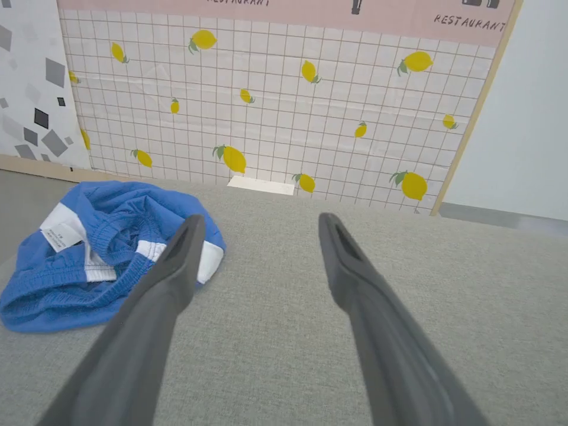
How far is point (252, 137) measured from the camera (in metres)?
0.923

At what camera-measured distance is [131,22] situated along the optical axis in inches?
29.90

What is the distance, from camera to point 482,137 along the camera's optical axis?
1020 millimetres

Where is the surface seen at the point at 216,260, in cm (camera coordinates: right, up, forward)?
(-6.6, -4.6, 27.9)

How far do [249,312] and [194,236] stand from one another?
187 mm

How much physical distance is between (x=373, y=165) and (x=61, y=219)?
848 mm

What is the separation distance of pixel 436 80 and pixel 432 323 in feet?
2.444

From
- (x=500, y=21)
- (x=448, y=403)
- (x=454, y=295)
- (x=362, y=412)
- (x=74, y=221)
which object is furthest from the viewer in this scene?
(x=500, y=21)

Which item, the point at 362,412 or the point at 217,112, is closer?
the point at 362,412

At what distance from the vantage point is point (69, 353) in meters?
0.208

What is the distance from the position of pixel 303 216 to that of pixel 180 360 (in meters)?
0.252

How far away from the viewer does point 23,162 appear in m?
1.060

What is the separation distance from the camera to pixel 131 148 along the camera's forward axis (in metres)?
0.984

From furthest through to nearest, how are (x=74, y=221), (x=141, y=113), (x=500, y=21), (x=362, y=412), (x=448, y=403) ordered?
(x=141, y=113) → (x=500, y=21) → (x=74, y=221) → (x=362, y=412) → (x=448, y=403)

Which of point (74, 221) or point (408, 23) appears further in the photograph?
point (408, 23)

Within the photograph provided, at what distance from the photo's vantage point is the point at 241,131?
0.916 m

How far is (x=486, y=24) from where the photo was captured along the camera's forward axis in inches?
28.55

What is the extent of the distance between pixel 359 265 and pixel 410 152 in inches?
35.91

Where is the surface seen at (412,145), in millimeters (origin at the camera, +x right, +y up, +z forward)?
(379, 202, 892)

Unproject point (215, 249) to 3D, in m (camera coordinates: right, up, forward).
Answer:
(-0.067, -0.035, 0.273)

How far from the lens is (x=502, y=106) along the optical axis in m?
0.964

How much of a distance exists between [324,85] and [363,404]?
79.5 cm
